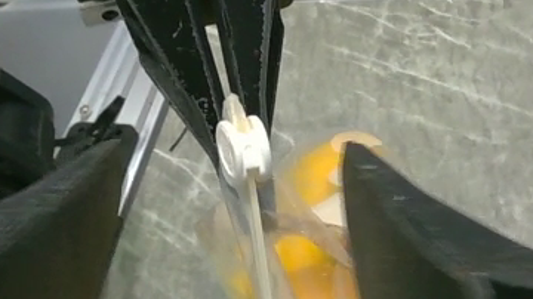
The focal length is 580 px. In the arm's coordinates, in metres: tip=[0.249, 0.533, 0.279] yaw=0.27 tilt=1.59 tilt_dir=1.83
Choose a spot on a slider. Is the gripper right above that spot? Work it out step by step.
Slider: pixel (243, 150)
Where the gripper would land: (234, 163)
Error right in the picture ≈ 0.003 m
Error up in the picture ≈ 0.002 m
Picture right, in the arm's axes = (cos(yaw), sin(yaw)) = (cos(0.27), sin(0.27)) = (0.964, 0.267)
Picture up, in the arm's axes = (-sin(yaw), cos(yaw)) = (-0.267, 0.964)
Move = error right × picture right + error up × picture up = 0.003 × (0.964, 0.267) + 0.002 × (-0.267, 0.964) = (0.002, 0.003) m
New position = tip + move = (0.249, 0.533) + (0.002, 0.003) = (0.251, 0.536) m
Length of the move = √(0.002² + 0.003²) = 0.004 m
Lined up (within 0.02 m)? 0.004 < 0.02, so yes
